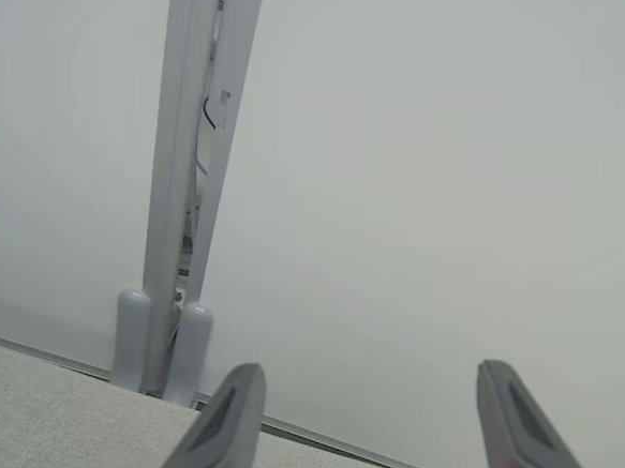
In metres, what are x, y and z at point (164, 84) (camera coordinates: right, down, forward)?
(-0.138, -0.141, 0.535)

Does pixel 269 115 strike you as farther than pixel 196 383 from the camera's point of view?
No

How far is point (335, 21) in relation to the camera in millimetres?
481

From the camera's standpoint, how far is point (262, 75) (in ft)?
1.701

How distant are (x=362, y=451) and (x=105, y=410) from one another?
482mm

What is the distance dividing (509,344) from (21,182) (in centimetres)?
58.3

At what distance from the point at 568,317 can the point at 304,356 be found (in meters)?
0.332

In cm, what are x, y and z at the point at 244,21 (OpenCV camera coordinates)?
(-5.8, -18.7, 49.7)

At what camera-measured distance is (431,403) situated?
0.692 metres

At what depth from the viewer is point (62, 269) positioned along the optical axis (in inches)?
25.99

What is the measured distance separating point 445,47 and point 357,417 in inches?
19.77

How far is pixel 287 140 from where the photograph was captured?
0.545m

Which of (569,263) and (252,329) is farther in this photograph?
(252,329)

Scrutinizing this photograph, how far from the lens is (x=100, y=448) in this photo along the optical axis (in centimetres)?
35.9

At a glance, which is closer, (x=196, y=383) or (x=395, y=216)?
(x=395, y=216)

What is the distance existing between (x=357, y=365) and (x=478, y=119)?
1.151 ft

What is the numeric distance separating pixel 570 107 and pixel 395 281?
256mm

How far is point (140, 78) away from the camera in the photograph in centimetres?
53.2

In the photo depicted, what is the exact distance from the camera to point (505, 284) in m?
0.576

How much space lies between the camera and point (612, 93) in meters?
0.459

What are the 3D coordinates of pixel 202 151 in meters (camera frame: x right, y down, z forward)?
(-0.111, -0.083, 0.570)
